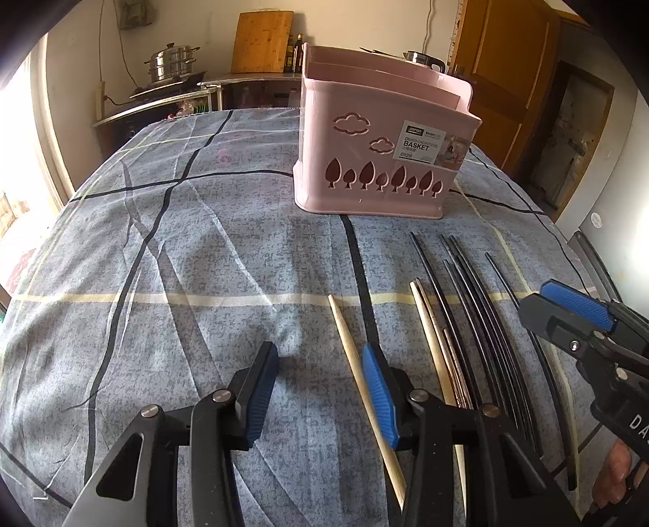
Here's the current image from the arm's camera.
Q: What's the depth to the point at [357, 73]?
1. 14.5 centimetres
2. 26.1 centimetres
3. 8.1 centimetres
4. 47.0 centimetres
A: 1
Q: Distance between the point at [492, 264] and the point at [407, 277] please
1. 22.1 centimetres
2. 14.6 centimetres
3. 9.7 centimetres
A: 3
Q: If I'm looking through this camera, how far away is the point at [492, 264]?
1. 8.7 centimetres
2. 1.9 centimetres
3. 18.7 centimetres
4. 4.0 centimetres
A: 3
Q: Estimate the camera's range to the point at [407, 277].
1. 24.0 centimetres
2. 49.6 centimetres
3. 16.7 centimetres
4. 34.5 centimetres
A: 3
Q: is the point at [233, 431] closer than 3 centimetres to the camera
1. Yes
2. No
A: 2
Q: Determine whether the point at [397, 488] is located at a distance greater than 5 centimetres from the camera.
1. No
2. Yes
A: 2
